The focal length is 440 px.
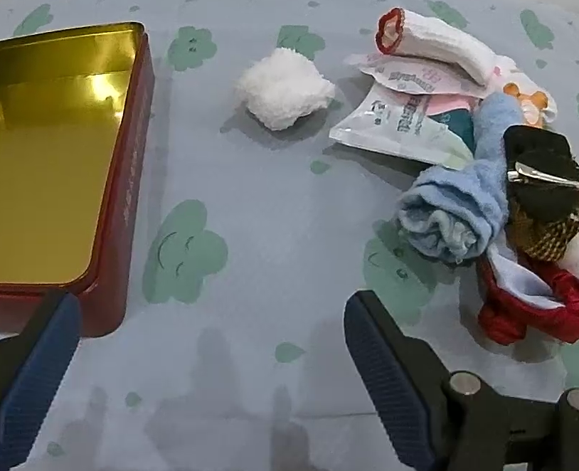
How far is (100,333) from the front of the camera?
0.657ft

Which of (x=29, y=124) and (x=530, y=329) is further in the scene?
(x=29, y=124)

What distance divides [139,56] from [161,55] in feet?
0.278

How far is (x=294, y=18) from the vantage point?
15.10 inches

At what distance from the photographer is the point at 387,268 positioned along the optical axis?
237mm

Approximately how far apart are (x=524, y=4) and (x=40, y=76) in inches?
21.51

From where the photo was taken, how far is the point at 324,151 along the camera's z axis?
0.936 feet

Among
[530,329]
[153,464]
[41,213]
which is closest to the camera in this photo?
[153,464]

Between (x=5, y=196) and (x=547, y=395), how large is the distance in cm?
35.9

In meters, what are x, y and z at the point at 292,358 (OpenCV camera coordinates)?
(0.003, 0.060, 0.207)

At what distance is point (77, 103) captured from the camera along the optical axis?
30.7 cm

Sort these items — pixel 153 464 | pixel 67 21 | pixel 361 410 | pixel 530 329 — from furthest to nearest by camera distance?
pixel 67 21
pixel 530 329
pixel 361 410
pixel 153 464

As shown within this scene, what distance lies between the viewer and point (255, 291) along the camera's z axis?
0.745 feet

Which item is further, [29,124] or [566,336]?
[29,124]

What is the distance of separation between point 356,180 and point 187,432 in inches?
6.92

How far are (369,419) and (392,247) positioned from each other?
0.098 m

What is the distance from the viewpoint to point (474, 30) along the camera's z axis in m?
0.388

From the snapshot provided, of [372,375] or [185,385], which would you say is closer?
[372,375]

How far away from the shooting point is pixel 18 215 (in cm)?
24.7

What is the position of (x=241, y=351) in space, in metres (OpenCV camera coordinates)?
(-0.022, 0.057, 0.208)

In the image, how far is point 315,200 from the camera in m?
0.262

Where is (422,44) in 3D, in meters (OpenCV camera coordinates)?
(0.094, -0.123, 0.264)

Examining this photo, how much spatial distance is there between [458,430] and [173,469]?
0.145 metres
